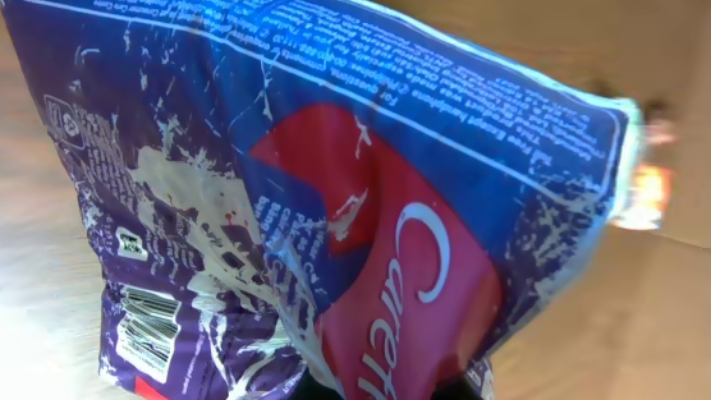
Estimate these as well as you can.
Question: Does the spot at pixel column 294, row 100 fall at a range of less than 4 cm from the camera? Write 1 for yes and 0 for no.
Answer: 0

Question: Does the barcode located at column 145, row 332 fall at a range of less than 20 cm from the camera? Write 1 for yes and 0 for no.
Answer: 1

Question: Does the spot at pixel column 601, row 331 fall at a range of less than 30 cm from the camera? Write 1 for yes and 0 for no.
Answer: 0

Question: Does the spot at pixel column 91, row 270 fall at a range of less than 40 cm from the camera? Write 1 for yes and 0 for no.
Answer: 1

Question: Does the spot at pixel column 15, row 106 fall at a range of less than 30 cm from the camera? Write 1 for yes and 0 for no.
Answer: 1

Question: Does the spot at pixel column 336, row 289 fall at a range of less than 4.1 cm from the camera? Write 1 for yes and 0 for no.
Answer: 0

